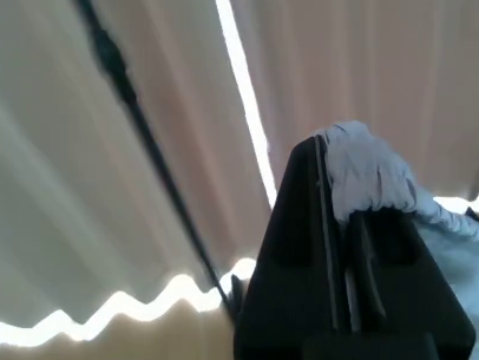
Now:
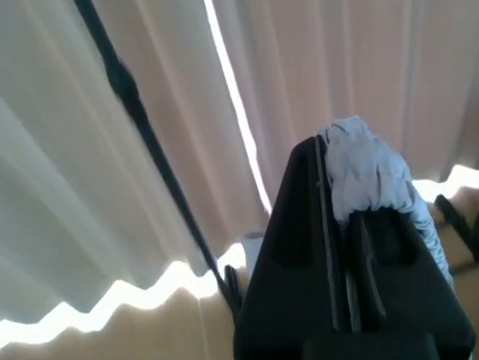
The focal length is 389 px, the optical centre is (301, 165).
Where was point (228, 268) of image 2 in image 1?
[233, 278]
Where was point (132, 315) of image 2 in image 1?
[129, 326]
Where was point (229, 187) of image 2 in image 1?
[237, 192]
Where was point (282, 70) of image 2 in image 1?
[297, 63]
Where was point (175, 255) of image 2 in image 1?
[177, 267]
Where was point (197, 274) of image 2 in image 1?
[202, 290]
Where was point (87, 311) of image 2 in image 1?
[83, 322]
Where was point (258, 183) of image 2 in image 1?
[269, 190]
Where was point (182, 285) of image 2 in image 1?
[183, 296]
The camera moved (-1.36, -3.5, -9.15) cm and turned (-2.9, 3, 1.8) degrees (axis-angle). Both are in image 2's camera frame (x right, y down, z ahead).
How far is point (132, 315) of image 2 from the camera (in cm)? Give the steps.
In image 1: (129, 326)
Lens distortion: small
Without the rotation = (129, 326) rotated by (2.9, -3, -1.8) degrees = (113, 313)
Parallax in x = 113 - 132 = -19 px
Pixels from centre = 113 - 301 = -188 px
Depth = (focal length * move right - pixels from centre * move ahead) / parallax = (389 * (-1.36) - (-188) * (-9.15)) / (-19) = (-529.04 - 1720.2) / (-19) = -2249.24 / (-19) = 118.4 cm
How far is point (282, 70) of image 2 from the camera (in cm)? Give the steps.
In image 1: (297, 63)
Lens distortion: small
Without the rotation = (297, 63) rotated by (2.9, -3, -1.8) degrees = (273, 42)
Parallax in y = 42 - 70 = -28 px
Pixels from centre = 42 - 165 = -123 px
Depth = (focal length * move down - pixels from centre * move ahead) / parallax = (389 * (-3.5) - (-123) * (-9.15)) / (-28) = (-1361.5 - 1125.45) / (-28) = -2486.95 / (-28) = 88.8 cm
